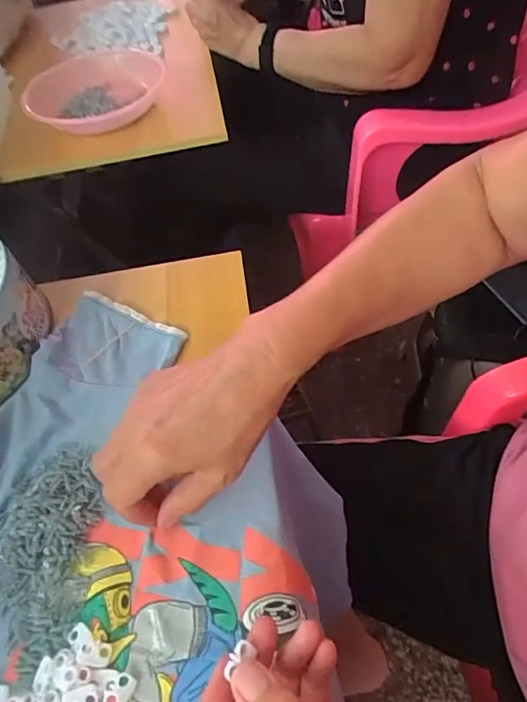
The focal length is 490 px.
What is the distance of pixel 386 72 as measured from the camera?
60.5 cm

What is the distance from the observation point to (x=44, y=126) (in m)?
0.634

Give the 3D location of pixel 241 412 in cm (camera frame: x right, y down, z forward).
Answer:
(-1.2, 3.5, 27.4)

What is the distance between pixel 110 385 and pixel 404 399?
622mm

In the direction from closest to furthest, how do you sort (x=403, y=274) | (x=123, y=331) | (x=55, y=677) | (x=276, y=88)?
(x=55, y=677), (x=403, y=274), (x=123, y=331), (x=276, y=88)

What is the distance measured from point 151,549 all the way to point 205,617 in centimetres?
5.4

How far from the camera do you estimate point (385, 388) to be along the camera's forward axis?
985 mm

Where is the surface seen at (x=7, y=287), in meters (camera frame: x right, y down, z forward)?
(-0.205, -0.051, 0.390)

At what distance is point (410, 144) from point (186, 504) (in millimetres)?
582

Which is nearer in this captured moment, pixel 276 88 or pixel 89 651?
pixel 89 651

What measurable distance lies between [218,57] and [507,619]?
801mm

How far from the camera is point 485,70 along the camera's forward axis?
66.8 centimetres

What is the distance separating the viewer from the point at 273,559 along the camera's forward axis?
11.92 inches

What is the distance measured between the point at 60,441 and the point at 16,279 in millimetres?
143

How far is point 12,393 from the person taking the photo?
0.399 m

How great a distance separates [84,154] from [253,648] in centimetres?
62.2

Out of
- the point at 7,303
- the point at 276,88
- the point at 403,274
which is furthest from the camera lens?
the point at 276,88

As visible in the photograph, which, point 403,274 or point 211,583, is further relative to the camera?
point 403,274

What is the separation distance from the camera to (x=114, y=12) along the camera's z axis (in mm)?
868

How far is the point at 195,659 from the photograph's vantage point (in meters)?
0.276

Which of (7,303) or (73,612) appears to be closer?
(73,612)

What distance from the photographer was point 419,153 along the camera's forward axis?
2.311 ft

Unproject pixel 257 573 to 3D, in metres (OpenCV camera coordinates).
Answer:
(-0.004, 0.136, 0.299)
